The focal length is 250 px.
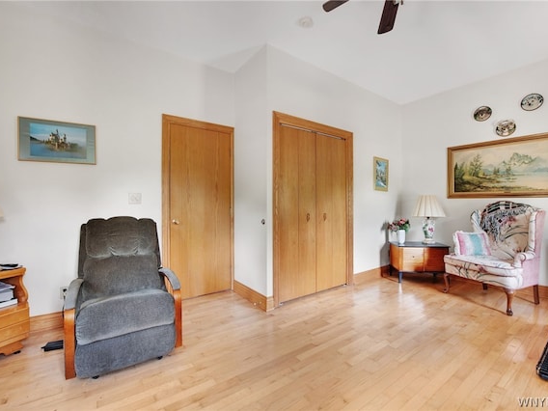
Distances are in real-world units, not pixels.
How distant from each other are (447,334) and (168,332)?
232cm

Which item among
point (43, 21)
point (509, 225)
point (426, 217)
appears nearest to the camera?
point (43, 21)

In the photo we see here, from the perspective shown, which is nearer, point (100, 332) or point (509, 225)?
point (100, 332)

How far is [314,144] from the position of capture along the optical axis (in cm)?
315

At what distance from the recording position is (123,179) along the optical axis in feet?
8.33

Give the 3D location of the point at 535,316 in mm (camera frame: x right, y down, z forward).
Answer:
(2613, 1115, 2609)

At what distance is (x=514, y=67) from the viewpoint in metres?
3.26

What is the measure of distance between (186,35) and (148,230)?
198cm

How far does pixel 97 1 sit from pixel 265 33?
1469mm

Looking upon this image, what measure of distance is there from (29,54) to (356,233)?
4046mm

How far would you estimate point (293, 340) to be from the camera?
2.12 meters

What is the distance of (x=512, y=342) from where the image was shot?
2.12 meters

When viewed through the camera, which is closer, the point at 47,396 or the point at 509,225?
the point at 47,396

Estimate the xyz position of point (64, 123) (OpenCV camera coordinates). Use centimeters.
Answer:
(-192, -75, 225)

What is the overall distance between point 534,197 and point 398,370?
3.00 meters

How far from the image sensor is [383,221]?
4086mm

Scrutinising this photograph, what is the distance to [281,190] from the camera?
285 cm

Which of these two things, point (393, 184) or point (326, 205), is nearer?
point (326, 205)

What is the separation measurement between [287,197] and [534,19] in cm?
284

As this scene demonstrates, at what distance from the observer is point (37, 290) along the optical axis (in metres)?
2.15

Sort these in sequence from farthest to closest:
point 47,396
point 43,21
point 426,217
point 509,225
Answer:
1. point 426,217
2. point 509,225
3. point 43,21
4. point 47,396

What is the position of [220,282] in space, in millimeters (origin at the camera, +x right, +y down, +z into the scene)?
(-692, 984, 3215)

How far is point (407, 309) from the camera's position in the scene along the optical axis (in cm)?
277
